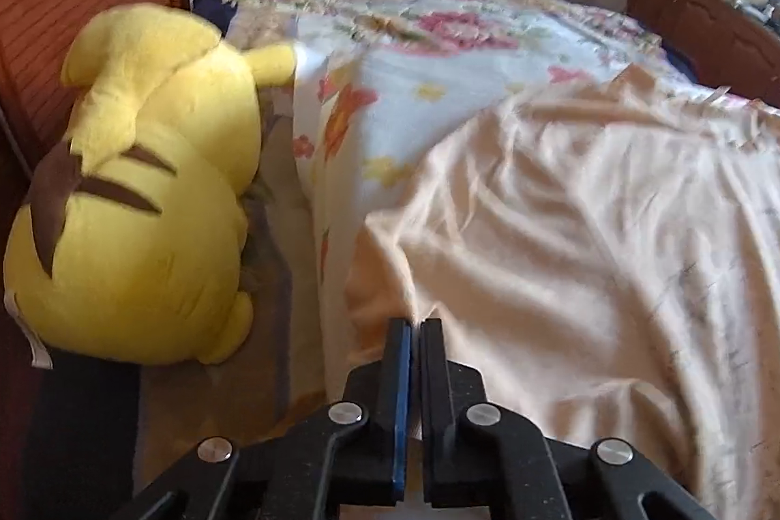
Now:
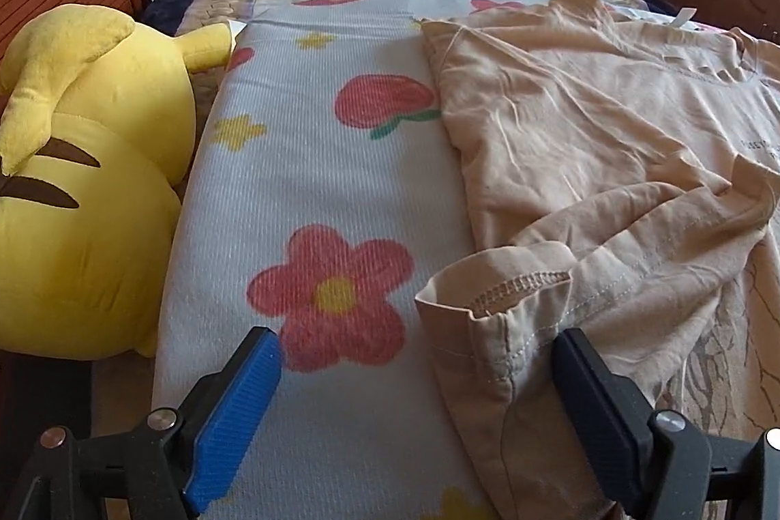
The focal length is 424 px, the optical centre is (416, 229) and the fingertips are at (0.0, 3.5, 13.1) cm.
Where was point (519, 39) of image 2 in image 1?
[598, 114]
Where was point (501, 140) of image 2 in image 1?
[585, 205]
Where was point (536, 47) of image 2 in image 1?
[609, 121]
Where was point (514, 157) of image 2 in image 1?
[593, 220]
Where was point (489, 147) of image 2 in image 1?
[576, 210]
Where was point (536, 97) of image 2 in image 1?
[614, 170]
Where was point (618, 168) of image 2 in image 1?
[671, 231]
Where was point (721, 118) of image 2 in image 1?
[744, 189]
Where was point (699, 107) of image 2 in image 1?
[727, 180]
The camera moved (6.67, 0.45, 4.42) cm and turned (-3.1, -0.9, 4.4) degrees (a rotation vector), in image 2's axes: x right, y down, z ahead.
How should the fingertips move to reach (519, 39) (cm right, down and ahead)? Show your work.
Match in image 1: (598, 114)
Lens distortion: too large to triangulate
Estimated depth ≈ 22.7 cm
Right of the camera ≈ 6.1 cm
Down from the camera ≈ -11.2 cm
Offset = (right, down, depth) − fingertips = (6.1, -11.2, 22.7) − (0.0, 3.5, 13.1) = (6.1, -14.7, 9.6) cm
Would the fingertips close on that exact spot? no
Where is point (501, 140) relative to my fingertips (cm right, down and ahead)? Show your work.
Match in image 1: (585, 205)
Lens distortion: too large to triangulate
Estimated depth ≈ 17.2 cm
Right of the camera = (x − centre x) × depth / focal length = (501 − 416) × 17.2 / 424 = 3.4 cm
Down from the camera = (y − centre y) × depth / focal length = (140 − 229) × 17.2 / 424 = -3.6 cm
Offset = (right, down, depth) − fingertips = (3.4, -3.6, 17.2) − (0.0, 3.5, 13.1) = (3.4, -7.1, 4.1) cm
Would the fingertips close on that exact spot? no
